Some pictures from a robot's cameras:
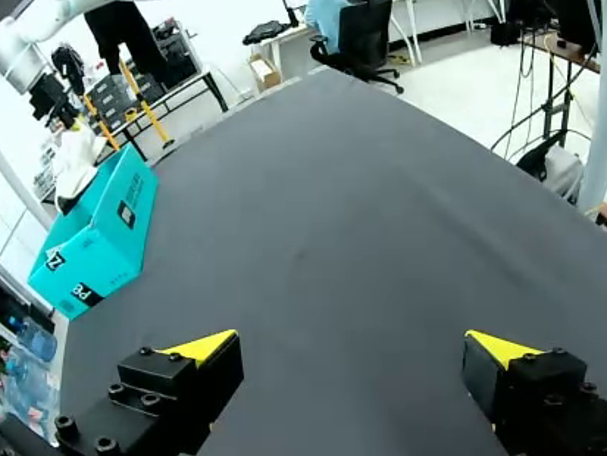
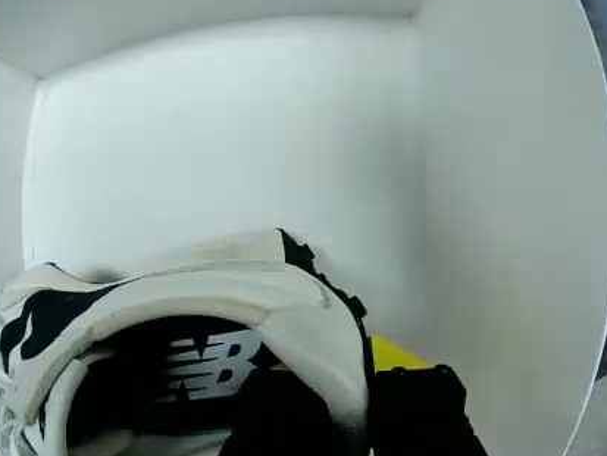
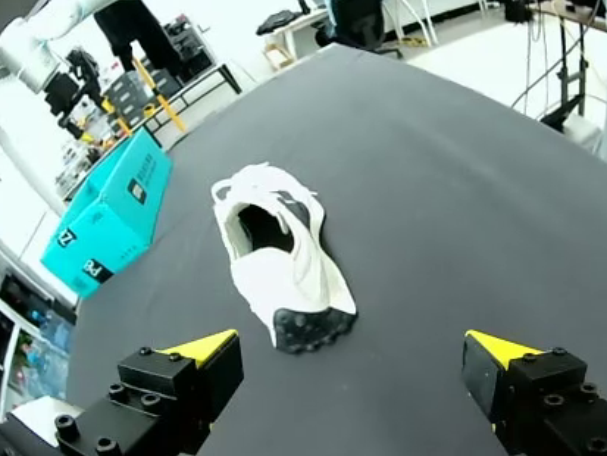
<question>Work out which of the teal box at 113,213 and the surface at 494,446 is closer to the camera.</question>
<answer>The surface at 494,446</answer>
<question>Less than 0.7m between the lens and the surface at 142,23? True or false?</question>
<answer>False</answer>
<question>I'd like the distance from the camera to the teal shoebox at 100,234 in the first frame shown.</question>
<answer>0.506m</answer>
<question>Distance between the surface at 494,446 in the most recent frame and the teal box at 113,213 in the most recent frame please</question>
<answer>0.665m</answer>
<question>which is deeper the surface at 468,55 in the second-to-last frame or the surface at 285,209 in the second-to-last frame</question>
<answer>The surface at 285,209 in the second-to-last frame</answer>
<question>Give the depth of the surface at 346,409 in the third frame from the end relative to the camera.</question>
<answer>0.278m</answer>
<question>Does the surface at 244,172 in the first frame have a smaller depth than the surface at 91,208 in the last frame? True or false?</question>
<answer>False</answer>
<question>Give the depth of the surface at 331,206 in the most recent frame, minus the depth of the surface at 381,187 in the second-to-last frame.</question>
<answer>0.228m</answer>
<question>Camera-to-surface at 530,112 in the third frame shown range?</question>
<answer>1.375m</answer>
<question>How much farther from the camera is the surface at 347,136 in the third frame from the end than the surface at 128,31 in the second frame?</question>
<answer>0.451m</answer>
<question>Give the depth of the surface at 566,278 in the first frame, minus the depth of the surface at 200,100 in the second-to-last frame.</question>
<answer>0.060m</answer>
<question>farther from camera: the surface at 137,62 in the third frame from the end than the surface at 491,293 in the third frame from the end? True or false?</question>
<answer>True</answer>
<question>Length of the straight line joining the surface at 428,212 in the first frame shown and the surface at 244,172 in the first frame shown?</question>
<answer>0.431m</answer>
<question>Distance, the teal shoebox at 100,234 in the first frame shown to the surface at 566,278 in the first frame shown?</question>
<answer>0.733m</answer>
